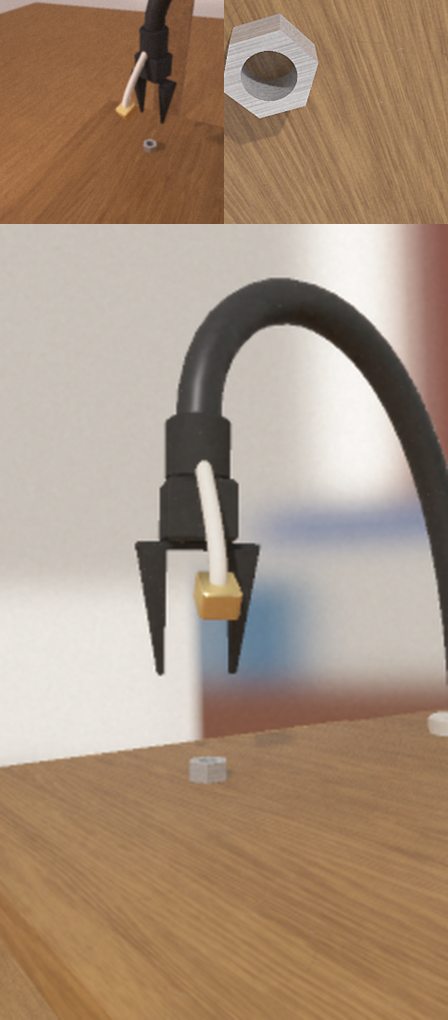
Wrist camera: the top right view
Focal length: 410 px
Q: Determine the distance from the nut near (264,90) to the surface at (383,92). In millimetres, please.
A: 52 millimetres
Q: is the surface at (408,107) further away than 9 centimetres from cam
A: yes
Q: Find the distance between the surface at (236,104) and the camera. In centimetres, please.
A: 16.9 centimetres
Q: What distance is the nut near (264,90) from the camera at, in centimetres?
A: 15.7 centimetres
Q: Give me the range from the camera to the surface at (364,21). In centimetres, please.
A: 15.7 centimetres
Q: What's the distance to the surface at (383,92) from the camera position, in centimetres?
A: 17.5 centimetres
